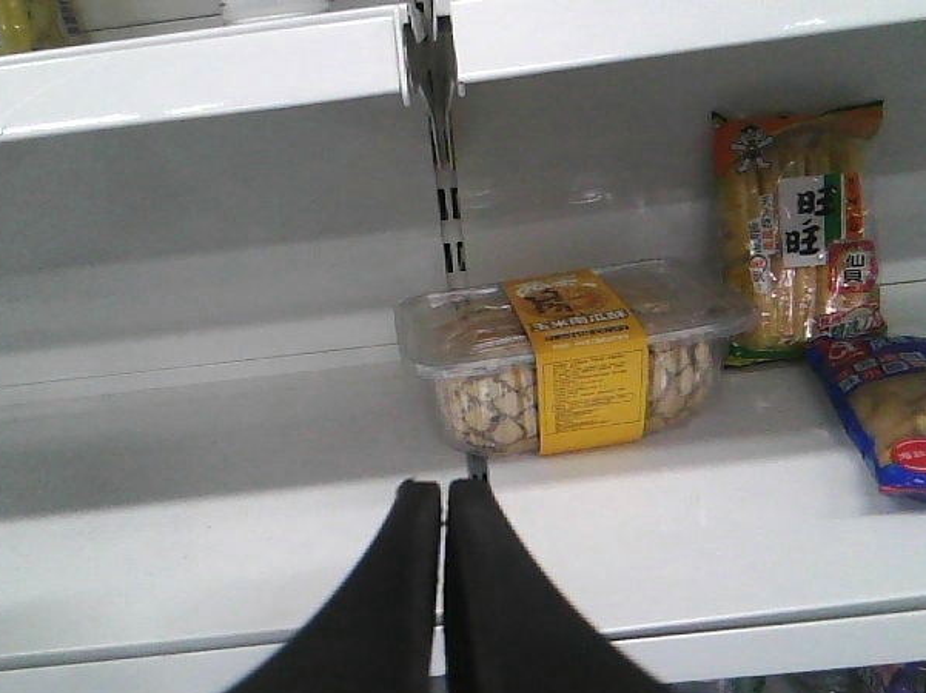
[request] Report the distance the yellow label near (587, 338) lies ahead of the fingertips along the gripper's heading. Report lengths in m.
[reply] About 0.360 meters, forward only.
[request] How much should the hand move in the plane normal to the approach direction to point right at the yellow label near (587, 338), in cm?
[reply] Go 9.5 centimeters right and 10.2 centimeters down.
